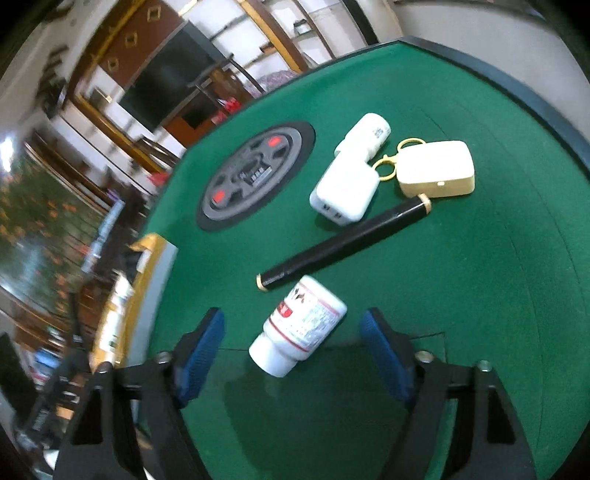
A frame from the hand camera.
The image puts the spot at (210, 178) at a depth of 410 mm.
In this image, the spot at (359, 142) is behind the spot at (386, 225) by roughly 33 mm.
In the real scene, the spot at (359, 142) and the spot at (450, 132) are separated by 100 mm, point to point.
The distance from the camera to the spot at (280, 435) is 117 mm.
